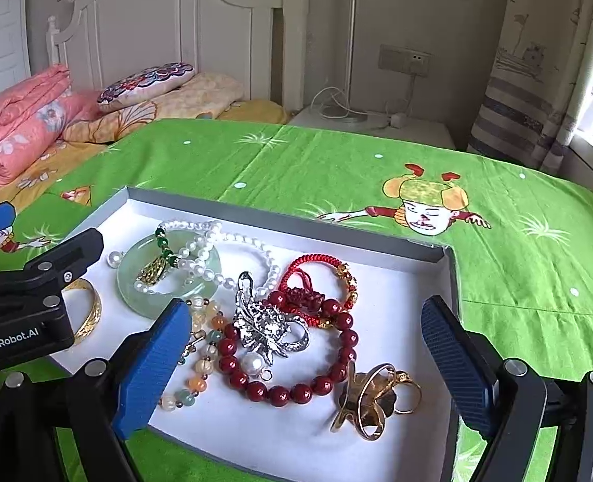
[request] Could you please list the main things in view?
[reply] Gripper, tray, bracelets, brooch, hair clip, green cloth, bed, pillow, curtain, wall socket
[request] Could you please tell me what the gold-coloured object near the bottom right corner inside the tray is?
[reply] It looks like a gold-coloured claw hair clip.
[request] Next: the grey tray at 304,225 or the spot at 106,401, which is closer to the camera?
[reply] I'd say the spot at 106,401.
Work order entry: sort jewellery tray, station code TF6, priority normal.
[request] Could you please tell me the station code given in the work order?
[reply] TF6
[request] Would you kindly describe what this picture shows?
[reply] A robot gripper is positioned over a shallow tray of jewellery and accessories on a green patterned cloth, with a bed and a curtain in the background.
